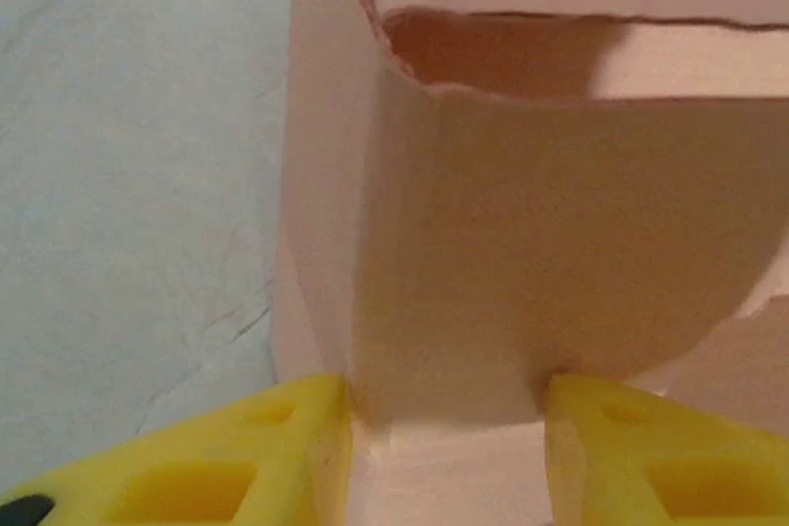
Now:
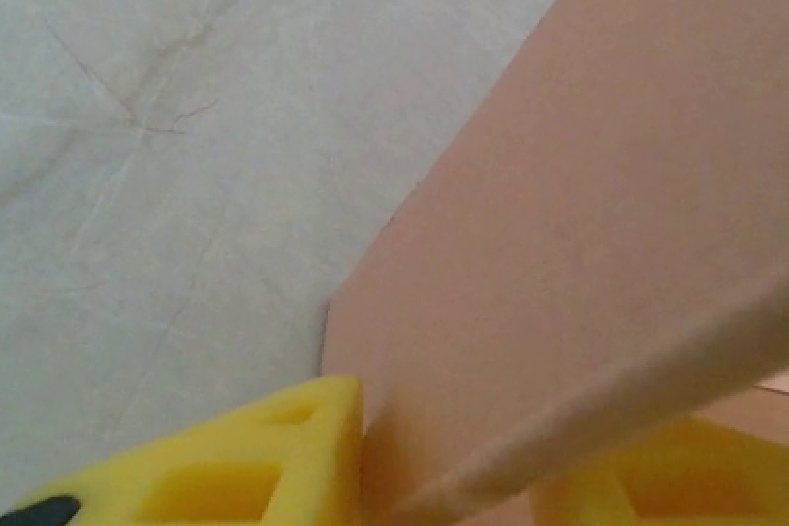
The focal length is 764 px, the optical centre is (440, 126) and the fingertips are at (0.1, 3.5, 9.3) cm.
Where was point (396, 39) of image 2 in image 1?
[185, 33]
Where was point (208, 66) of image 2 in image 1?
out of view
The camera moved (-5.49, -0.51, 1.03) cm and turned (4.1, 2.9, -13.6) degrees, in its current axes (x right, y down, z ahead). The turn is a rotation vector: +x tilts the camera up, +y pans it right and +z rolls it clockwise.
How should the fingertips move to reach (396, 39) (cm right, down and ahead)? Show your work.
In image 1: (185, 33)
Lens distortion: small
Corrected for the turn = (185, 33) rotated by (-4.1, -2.9, 13.6) degrees = (167, 24)
Shift in x = 167 - 396 = -229 px
Pixels from centre = 167 - 440 = -273 px
Depth = (focal length × move right - pixels from centre × move ahead) / shift = (764 × (-5.49) - (-273) × 1.03) / (-229) = (-4194.36 - (-281.19)) / (-229) = -3913.17 / (-229) = 17.1 cm
Right of the camera = (x - centre x) × depth / focal length = (396 - 440) × 17.1 / 764 = -1.0 cm
Down from the camera = (y - centre y) × depth / focal length = (39 - 126) × 17.1 / 764 = -1.9 cm
From the fingertips = (right, down, depth) - fingertips = (-1.0, -1.9, 17.1) - (0.1, 3.5, 9.3) = (-1.1, -5.4, 7.8) cm
If I closed now, would that point be between the fingertips? no
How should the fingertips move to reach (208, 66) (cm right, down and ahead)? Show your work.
In image 1: out of view, so can't triangulate
Depth by eye ≈ 14.5 cm
Right of the camera = (x - centre x) × depth / focal length = (208 - 440) × 14.5 / 764 = -4.4 cm
Down from the camera = (y - centre y) × depth / focal length = (66 - 126) × 14.5 / 764 = -1.1 cm
From the fingertips = (right, down, depth) - fingertips = (-4.4, -1.1, 14.5) - (0.1, 3.5, 9.3) = (-4.5, -4.6, 5.2) cm
If I closed now, would that point be between the fingertips? no
